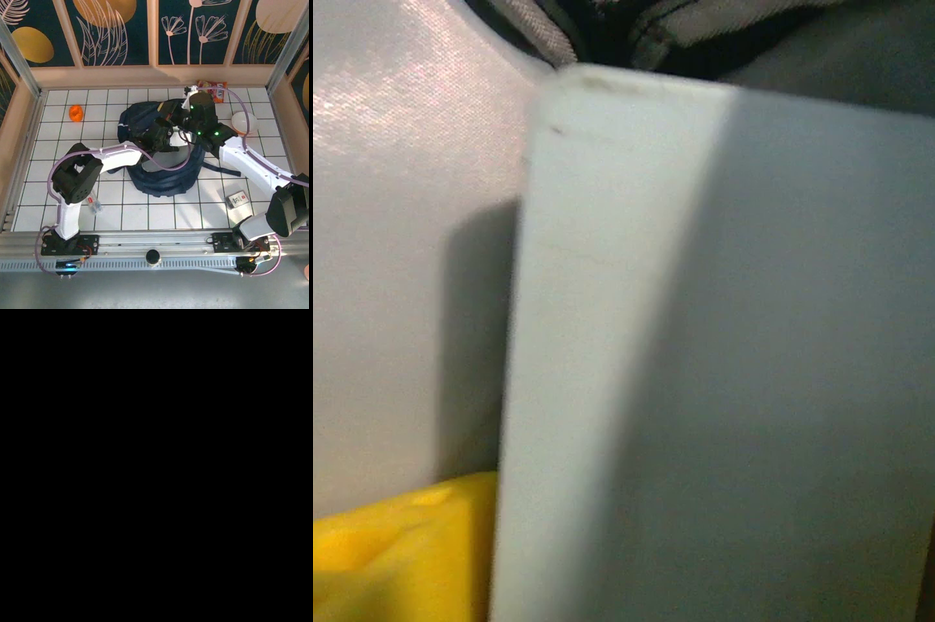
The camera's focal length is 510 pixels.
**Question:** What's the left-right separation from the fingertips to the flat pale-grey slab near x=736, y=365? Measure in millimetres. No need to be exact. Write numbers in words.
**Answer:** Four millimetres to the right.

